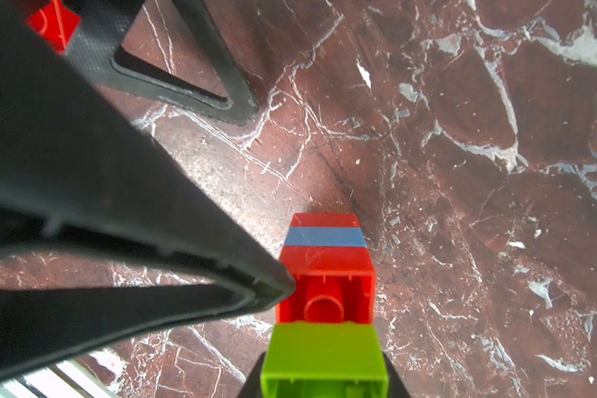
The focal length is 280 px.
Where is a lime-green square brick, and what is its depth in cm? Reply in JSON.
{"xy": [324, 372], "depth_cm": 7.1}
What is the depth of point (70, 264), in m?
0.20
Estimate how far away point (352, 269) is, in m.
0.09
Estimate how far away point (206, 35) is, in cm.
12.1
